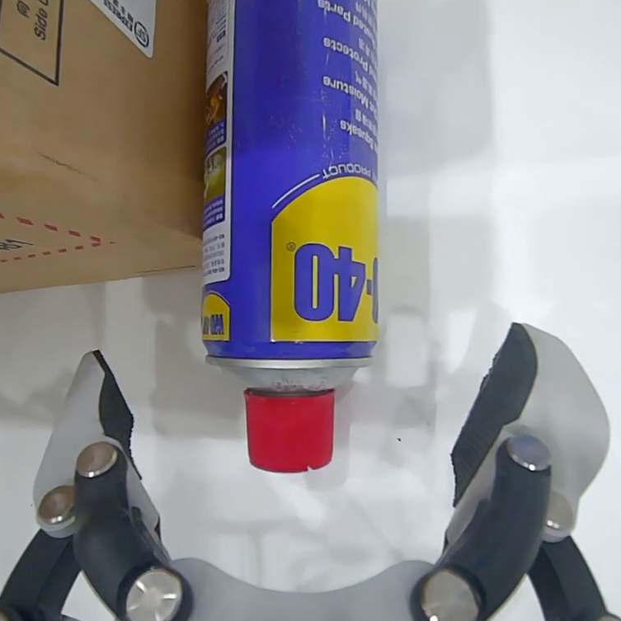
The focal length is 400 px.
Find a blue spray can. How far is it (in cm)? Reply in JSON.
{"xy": [291, 157], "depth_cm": 11.8}
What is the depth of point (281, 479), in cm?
19.1
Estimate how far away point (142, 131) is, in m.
0.12
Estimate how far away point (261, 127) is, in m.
0.12
